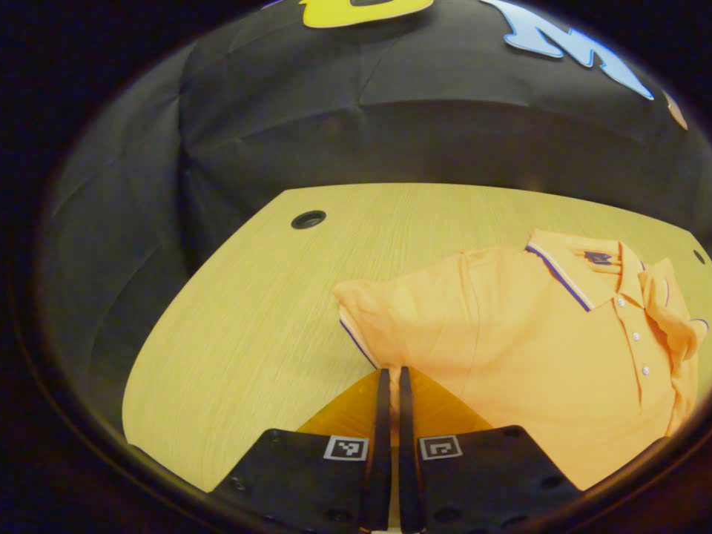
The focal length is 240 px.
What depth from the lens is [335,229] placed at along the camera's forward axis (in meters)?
0.332

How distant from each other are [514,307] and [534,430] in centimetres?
11.9

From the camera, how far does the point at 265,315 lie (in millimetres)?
222

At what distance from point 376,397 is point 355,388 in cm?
1.7

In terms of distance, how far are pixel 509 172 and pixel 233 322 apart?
0.511 m

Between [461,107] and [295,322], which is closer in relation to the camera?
[295,322]

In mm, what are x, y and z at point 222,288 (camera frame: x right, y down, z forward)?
(-176, 30, 273)

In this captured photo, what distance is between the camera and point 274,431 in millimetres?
65

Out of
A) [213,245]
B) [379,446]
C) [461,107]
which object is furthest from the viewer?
[213,245]

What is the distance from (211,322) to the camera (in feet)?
0.748

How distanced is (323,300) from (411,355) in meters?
0.104

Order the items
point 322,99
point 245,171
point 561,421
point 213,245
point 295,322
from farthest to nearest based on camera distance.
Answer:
point 213,245
point 245,171
point 322,99
point 295,322
point 561,421

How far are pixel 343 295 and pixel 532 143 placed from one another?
443 mm

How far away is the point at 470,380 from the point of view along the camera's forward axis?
0.418ft

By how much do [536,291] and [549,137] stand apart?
36.6 centimetres

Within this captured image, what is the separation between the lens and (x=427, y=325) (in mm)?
169

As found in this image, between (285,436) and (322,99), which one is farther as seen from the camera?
(322,99)

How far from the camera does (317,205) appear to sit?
1.354 ft

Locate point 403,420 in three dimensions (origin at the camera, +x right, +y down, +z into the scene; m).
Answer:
(0.017, 0.074, 0.080)

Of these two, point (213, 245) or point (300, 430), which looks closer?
point (300, 430)

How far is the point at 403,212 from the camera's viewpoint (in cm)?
34.1

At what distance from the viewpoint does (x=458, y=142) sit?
0.346 meters

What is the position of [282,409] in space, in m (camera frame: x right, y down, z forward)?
(-0.058, 0.115, 0.138)
